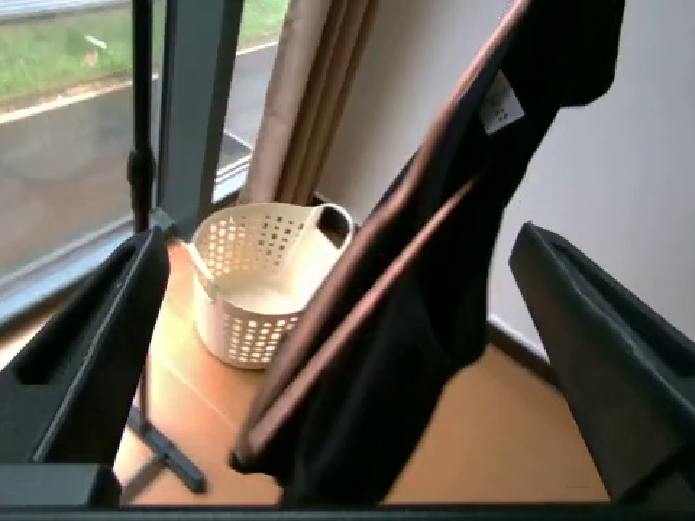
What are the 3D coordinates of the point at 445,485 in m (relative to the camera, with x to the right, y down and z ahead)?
(0.259, 0.606, 1.275)

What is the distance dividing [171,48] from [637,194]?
1.219 metres

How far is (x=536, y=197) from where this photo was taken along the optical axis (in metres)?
1.360

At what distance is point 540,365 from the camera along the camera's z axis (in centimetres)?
160.3

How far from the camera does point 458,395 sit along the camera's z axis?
149.7 centimetres

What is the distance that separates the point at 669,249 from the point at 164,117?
4.510 ft

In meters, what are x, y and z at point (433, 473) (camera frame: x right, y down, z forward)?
(0.231, 0.581, 1.288)

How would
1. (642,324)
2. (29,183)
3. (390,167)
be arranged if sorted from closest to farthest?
(642,324)
(29,183)
(390,167)

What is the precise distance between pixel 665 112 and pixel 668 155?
10.2 centimetres

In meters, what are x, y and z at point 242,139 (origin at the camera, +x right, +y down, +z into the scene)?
(-0.382, -0.437, 1.664)

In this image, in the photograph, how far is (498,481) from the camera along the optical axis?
1.329 meters

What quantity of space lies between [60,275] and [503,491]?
1.364 m

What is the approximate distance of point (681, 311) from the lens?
1.299 metres

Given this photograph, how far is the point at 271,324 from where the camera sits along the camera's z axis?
3.554 feet

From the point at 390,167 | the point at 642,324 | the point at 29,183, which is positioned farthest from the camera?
the point at 390,167

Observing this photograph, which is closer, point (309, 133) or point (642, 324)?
point (642, 324)

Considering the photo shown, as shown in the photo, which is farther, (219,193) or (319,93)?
(219,193)

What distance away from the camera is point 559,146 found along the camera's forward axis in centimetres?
126.7

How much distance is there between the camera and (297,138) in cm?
130.9

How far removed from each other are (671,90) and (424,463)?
108.3 cm

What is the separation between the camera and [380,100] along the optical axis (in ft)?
4.462

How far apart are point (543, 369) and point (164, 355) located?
3.974ft
